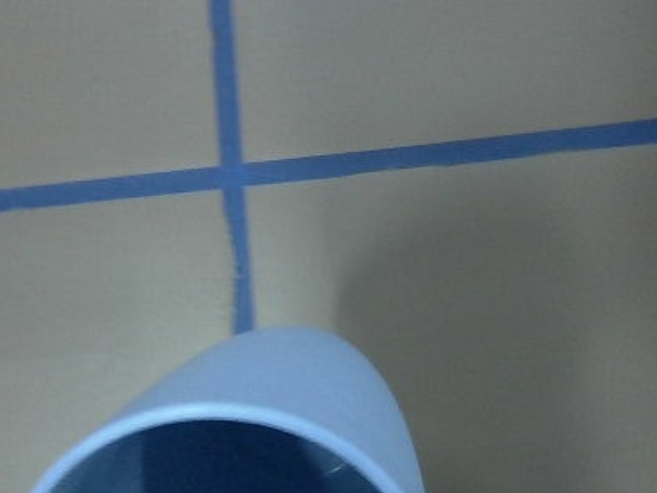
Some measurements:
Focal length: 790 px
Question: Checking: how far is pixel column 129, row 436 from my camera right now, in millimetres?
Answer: Approximately 208 mm.

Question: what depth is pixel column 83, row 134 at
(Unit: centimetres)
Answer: Approximately 34.9 cm.

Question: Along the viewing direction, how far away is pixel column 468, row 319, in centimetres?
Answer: Approximately 32.7 cm.

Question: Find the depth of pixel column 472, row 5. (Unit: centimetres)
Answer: Approximately 32.0 cm.

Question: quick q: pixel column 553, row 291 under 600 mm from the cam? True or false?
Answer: True.

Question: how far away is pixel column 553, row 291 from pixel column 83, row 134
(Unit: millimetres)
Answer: Approximately 210 mm.

